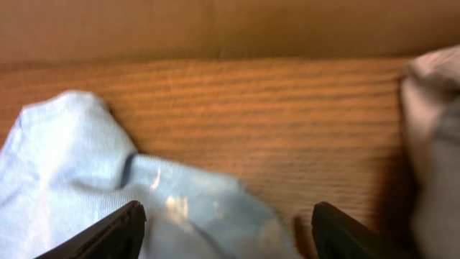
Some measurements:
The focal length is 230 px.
The planar move that aligns the end effector with the cloth at (430, 88) is 10.6 cm right and 4.0 cm up.
The forward offset of the cloth at (430, 88) from the gripper's fingertips along the tool axis is 4.8 cm.
The vertical component of the gray garment at (67, 155)'s offset from the gripper axis, in the wrist image, is 0.4 cm up.
Along where the gripper points, the separation between its tips and the gray garment at (67, 155) is 3.9 cm.
The sideways correction needed to align the end effector with the gray garment at (67, 155) is 9.0 cm left.
